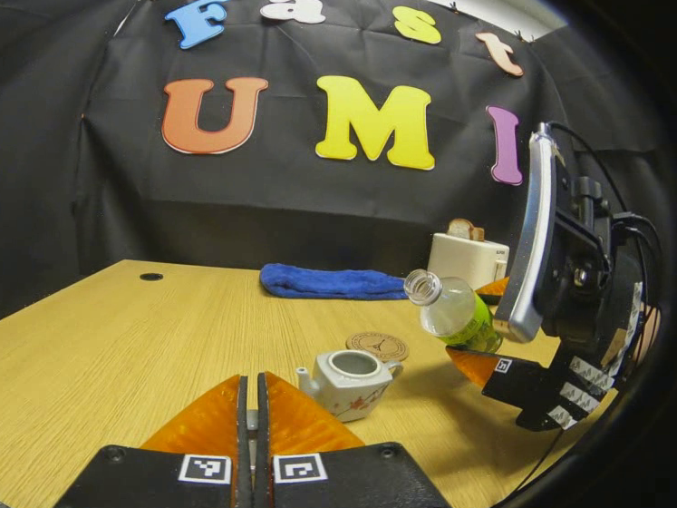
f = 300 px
In camera coordinates, the table at x=104, y=353 has a depth of 219 mm.
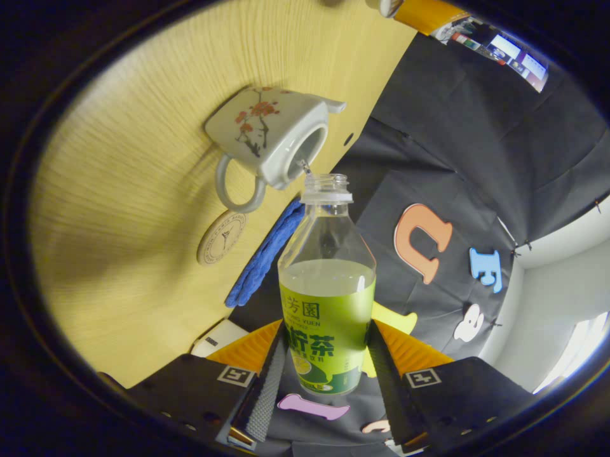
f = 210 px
In camera coordinates, the point at x=471, y=188 has a depth of 895 mm.
